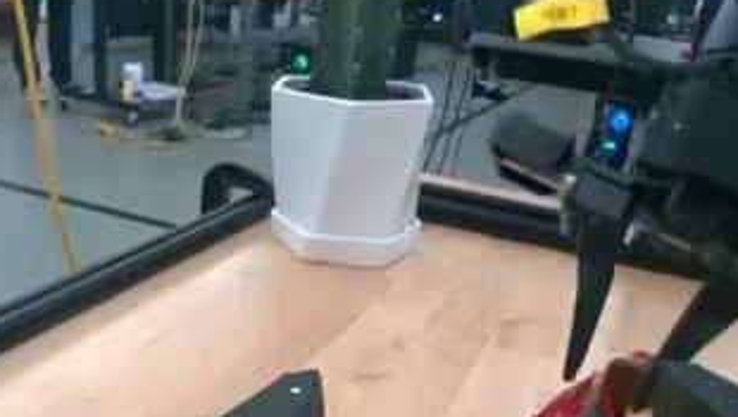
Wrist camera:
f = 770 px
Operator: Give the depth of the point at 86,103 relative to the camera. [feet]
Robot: 15.8
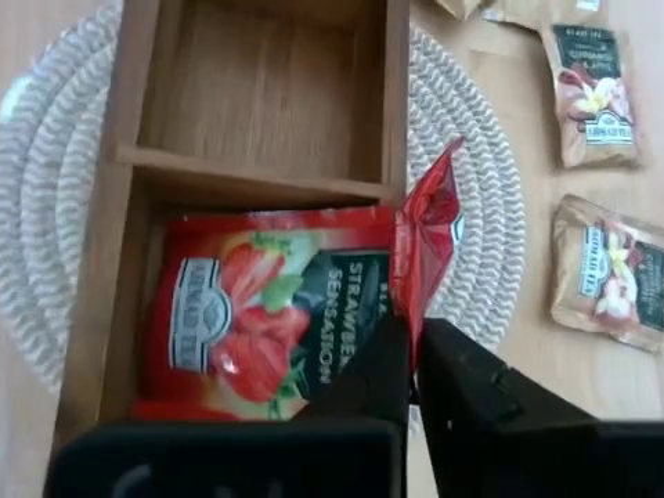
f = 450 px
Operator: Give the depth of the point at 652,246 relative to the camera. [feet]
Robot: 0.7
